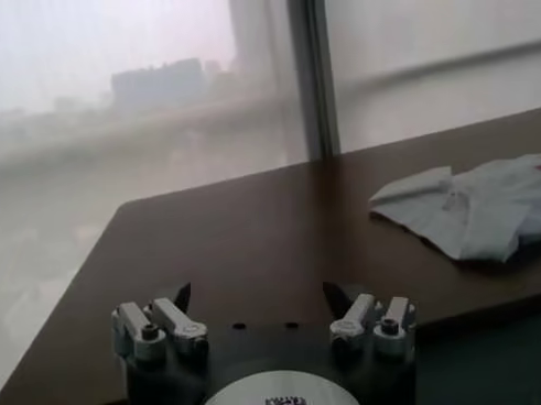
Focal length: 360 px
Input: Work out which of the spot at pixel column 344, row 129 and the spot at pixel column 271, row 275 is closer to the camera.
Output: The spot at pixel column 271, row 275
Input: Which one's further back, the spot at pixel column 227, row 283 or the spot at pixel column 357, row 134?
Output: The spot at pixel column 357, row 134
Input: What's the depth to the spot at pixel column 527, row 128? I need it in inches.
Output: 30.7 inches
